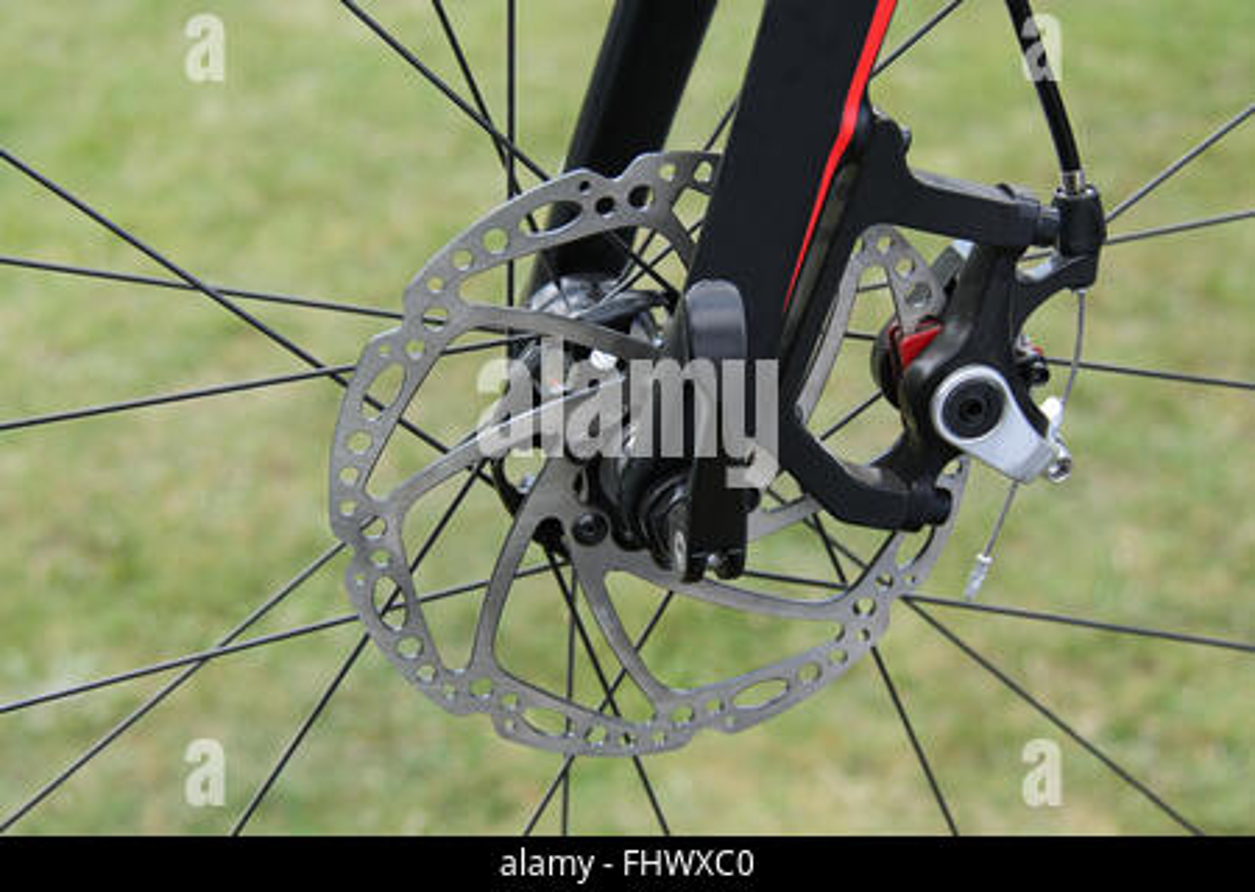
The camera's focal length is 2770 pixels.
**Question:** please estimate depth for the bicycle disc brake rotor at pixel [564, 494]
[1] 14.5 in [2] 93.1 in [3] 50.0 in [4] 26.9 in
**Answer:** [4] 26.9 in

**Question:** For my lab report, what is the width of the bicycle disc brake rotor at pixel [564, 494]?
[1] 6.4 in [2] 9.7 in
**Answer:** [1] 6.4 in

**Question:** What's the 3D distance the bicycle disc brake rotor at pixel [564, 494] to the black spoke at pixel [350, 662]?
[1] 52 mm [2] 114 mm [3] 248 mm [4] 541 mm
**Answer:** [2] 114 mm

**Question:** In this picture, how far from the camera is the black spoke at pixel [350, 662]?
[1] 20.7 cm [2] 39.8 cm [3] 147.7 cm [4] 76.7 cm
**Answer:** [4] 76.7 cm

